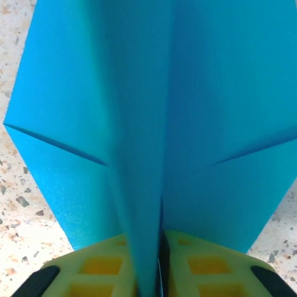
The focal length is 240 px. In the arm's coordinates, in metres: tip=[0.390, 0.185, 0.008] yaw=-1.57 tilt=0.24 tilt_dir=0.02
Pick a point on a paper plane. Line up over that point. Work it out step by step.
Paper plane: at (198, 93)
Where the gripper would land: (153, 240)
Gap right in the picture ≈ 0.015 m
Gap up in the picture ≈ 0.055 m
Picture right, in the arm's axes = (cos(yaw), sin(yaw)) = (cos(-1.57), sin(-1.57)) = (0.001, -1.000)
Picture up, in the arm's axes = (-sin(yaw), cos(yaw)) = (1.000, 0.001)
Move = gap right × picture right + gap up × picture up = 0.015 × (0.001, -1.000) + 0.055 × (1.000, 0.001) = (0.055, -0.015) m
Goal = tip + move = (0.390, 0.185) + (0.055, -0.015) = (0.445, 0.170) m
Length of the move = √(0.055² + (-0.015)²) = 0.057 m
Lined up to begin with (within 0.02 m)? 0.057 ≥ 0.02, so no
